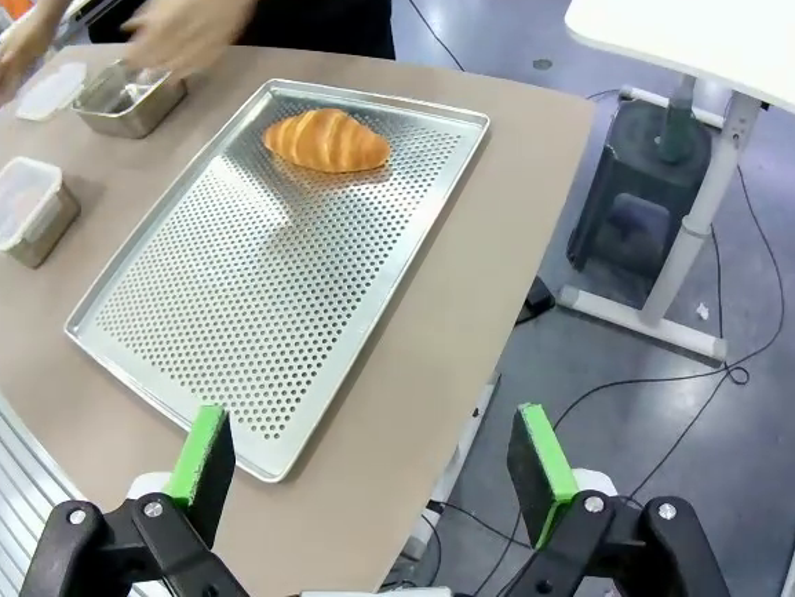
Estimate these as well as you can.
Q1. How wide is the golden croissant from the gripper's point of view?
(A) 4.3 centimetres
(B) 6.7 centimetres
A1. (B) 6.7 centimetres

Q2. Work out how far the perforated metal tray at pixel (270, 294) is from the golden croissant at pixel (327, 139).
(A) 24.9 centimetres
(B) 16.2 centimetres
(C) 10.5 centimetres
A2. (B) 16.2 centimetres

